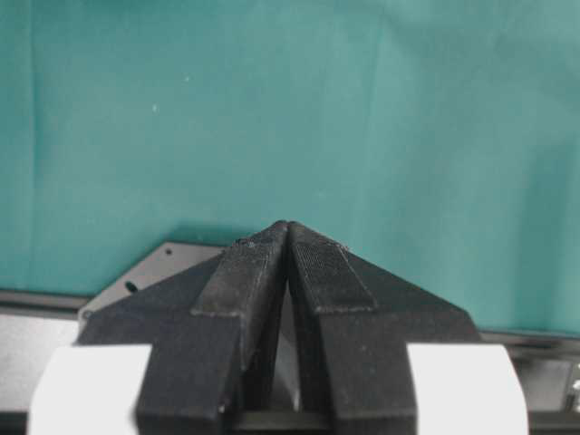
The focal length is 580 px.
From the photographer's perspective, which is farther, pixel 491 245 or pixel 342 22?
pixel 491 245

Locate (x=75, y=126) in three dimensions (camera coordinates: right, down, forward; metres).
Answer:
(-0.145, -0.062, 0.411)

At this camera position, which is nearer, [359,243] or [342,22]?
[342,22]

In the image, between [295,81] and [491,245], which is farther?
[491,245]

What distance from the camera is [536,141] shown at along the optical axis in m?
0.44

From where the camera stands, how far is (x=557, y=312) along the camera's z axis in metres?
0.47

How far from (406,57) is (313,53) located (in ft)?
0.22

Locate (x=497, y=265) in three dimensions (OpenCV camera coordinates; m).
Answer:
(0.174, 0.042, 0.459)

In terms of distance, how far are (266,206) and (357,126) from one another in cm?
9.0

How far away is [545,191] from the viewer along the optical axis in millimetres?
448

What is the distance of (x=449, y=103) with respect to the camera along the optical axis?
0.43 m

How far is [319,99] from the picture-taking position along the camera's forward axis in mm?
418

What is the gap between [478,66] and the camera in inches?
16.60

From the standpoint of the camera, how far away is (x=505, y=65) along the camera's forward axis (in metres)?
0.42

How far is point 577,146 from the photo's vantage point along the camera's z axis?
1.448 ft

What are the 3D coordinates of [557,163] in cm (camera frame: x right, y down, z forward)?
(21.5, -3.8, 44.3)

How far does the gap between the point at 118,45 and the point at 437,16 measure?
227mm

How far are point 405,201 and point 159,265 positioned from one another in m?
0.19

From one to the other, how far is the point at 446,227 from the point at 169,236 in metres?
0.21

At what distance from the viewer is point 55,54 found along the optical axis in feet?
1.31

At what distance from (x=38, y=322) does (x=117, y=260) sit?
0.266 feet
